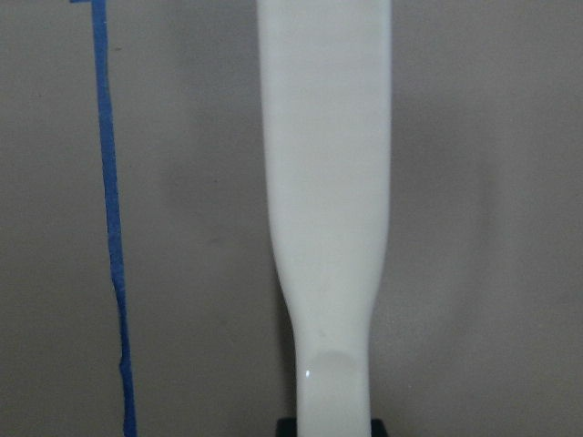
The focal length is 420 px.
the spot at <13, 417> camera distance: 31.4 centimetres.
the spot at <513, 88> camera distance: 27.2 centimetres.
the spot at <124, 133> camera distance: 29.0 centimetres.
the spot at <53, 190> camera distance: 29.7 centimetres.
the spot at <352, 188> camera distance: 13.3 centimetres.
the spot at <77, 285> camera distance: 30.2 centimetres.
